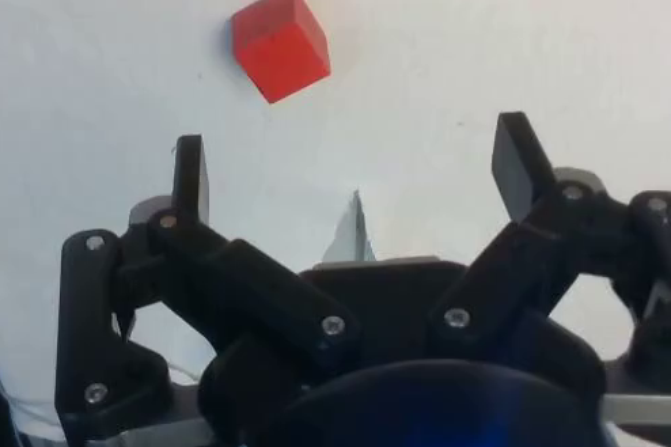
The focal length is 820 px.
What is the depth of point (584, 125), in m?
0.654
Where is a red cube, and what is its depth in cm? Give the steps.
Position in the image: (279, 38)
Edges: (255, 1), (303, 87)
Size in pixels = sqrt((303 - 255)^2 + (87 - 1)^2) = 98 px
Real size ≈ 6.8 cm
Distance = focal length * real size / size in pixels = 820 * 6.8 / 98 = 56.9 cm
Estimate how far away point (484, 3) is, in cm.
57.7
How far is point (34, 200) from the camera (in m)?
0.707
